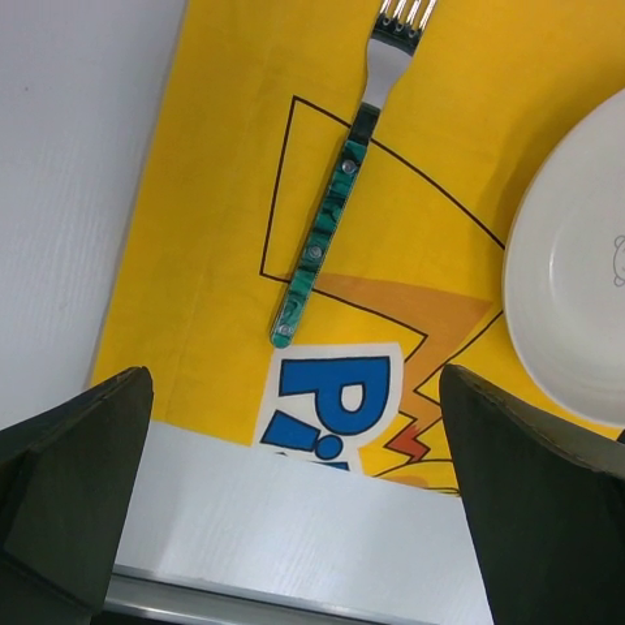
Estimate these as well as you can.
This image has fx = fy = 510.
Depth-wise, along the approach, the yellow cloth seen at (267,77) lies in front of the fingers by sixteen centimetres.
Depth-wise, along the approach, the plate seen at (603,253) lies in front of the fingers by thirteen centimetres.
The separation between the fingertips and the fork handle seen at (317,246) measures thirteen centimetres.
